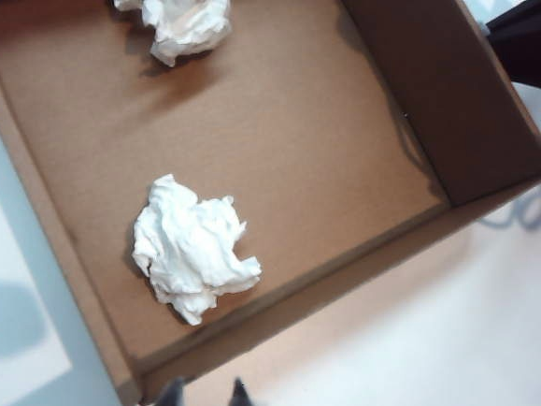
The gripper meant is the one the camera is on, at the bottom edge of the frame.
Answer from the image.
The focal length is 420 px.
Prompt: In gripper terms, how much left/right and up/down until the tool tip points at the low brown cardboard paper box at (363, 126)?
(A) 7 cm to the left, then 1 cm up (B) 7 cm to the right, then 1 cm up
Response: (B)

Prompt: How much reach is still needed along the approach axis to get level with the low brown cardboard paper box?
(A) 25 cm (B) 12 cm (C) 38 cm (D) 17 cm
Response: (D)

